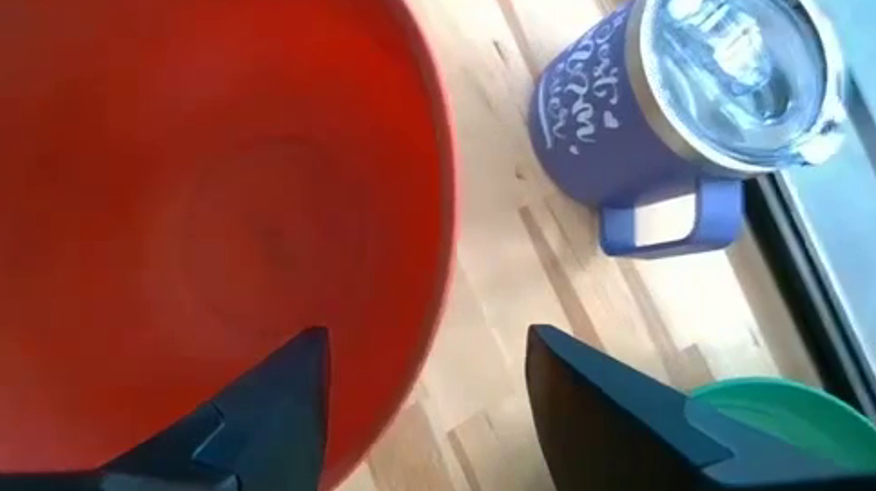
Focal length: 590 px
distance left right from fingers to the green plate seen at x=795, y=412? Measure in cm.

22.4 centimetres to the right

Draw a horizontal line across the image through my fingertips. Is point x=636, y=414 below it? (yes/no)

Yes

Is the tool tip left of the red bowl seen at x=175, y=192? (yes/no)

No

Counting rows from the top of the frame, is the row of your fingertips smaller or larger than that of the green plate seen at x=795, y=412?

Smaller

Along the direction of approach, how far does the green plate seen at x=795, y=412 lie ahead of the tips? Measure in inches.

About 7.1 inches

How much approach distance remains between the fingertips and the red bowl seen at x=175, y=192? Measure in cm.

About 8.5 centimetres

